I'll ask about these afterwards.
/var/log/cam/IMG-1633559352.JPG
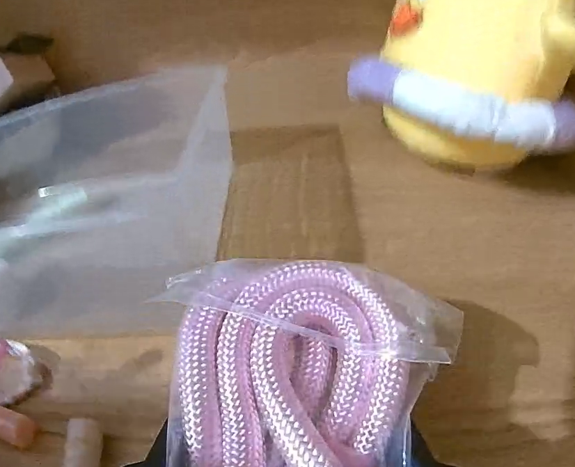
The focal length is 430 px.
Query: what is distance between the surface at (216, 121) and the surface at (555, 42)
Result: 17.6 centimetres
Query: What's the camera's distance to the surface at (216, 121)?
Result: 22.3 centimetres
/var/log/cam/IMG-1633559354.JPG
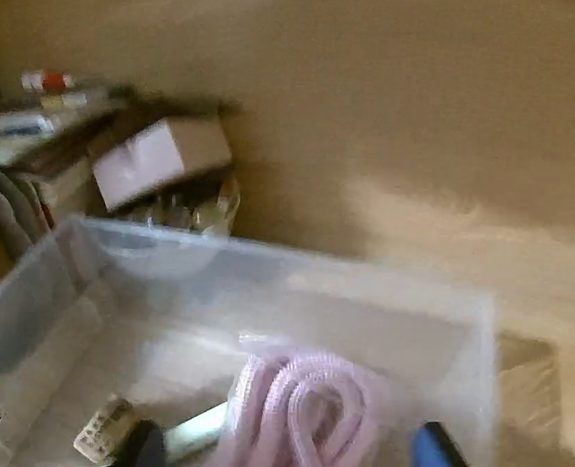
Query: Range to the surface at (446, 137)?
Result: 26.6 centimetres
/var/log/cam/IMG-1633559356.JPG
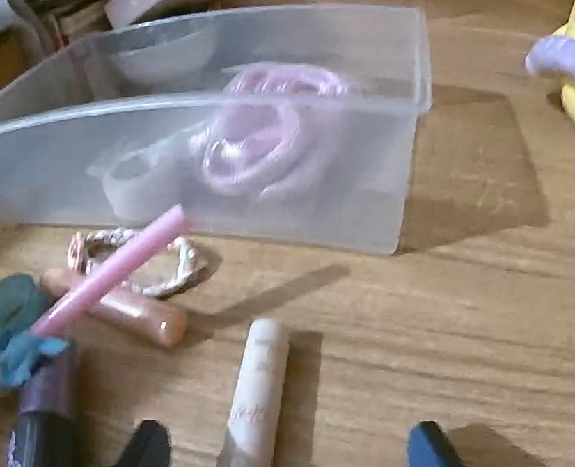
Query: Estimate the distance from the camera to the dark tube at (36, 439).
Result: 10.8 centimetres
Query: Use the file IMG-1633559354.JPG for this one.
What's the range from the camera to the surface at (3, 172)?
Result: 23.8 centimetres
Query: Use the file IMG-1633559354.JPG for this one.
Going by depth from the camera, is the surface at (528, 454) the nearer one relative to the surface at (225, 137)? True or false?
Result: true
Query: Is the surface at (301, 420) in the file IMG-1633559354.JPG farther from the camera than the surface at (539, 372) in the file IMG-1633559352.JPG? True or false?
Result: true
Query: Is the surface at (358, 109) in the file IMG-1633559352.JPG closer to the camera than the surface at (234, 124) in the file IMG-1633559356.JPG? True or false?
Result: false
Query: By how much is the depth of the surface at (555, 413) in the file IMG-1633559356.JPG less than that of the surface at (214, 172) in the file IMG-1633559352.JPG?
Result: 10.6 centimetres
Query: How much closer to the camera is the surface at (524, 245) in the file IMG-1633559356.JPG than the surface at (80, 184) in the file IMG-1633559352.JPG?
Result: 13.1 centimetres
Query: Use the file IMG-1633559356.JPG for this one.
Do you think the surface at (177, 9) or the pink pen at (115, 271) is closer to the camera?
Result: the pink pen at (115, 271)
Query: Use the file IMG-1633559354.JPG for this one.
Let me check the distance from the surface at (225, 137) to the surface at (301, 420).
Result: 21.6 centimetres
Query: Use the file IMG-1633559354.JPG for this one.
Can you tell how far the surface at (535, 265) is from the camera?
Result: 28.6 centimetres
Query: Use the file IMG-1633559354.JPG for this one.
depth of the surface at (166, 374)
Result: 24.7 centimetres
